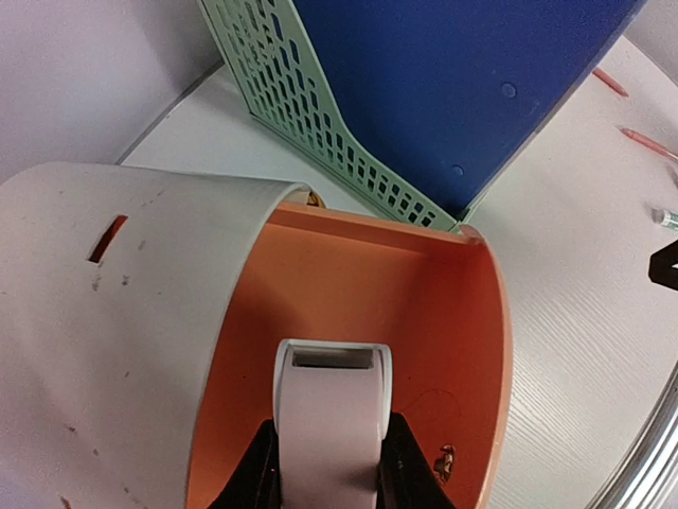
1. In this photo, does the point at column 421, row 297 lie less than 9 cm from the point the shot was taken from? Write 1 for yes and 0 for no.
0
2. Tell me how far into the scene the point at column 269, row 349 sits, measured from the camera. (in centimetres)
15.6 cm
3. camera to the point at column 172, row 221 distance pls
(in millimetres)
118 mm
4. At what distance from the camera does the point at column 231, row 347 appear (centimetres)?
15.6 cm
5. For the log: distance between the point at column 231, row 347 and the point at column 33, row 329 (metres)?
0.087 m
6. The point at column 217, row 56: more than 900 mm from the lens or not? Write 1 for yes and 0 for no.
0
